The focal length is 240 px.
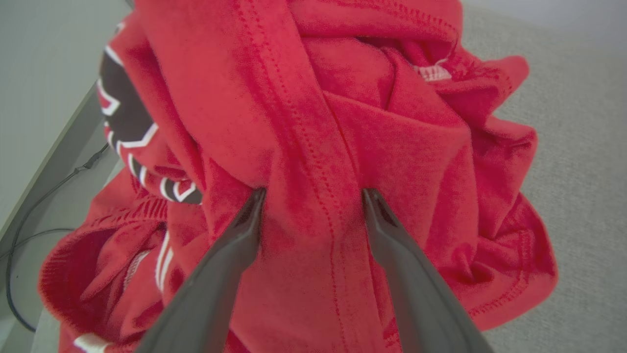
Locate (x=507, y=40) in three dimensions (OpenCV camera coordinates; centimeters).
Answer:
(14.4, -9.4, 17.0)

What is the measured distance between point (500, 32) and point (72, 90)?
27.47 inches

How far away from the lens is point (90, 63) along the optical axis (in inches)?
19.14

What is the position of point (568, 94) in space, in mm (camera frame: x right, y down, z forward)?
(170, -49, 149)

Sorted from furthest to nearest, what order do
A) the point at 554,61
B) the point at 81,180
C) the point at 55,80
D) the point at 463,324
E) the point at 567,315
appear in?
the point at 81,180 > the point at 55,80 > the point at 554,61 > the point at 567,315 > the point at 463,324

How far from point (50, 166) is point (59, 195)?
89 millimetres

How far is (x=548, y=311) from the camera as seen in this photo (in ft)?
0.372

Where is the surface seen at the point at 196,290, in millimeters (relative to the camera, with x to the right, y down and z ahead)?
(-29, 31, 61)

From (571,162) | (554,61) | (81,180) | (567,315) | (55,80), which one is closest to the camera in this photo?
(567,315)

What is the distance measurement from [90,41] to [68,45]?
44 millimetres

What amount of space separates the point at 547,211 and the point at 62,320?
0.861ft

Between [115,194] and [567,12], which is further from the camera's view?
[567,12]

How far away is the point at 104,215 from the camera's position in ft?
0.436

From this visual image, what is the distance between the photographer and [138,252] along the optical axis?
0.130 m

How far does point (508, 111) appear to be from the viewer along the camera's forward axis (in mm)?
149

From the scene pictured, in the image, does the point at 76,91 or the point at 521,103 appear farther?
the point at 76,91

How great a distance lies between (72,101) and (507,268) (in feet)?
2.358

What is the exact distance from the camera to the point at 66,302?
0.397 ft

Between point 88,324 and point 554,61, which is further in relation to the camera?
point 554,61

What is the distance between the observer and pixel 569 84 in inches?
5.96

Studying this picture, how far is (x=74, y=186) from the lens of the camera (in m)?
0.525

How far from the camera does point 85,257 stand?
0.434 feet

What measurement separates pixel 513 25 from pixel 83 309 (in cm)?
33.7
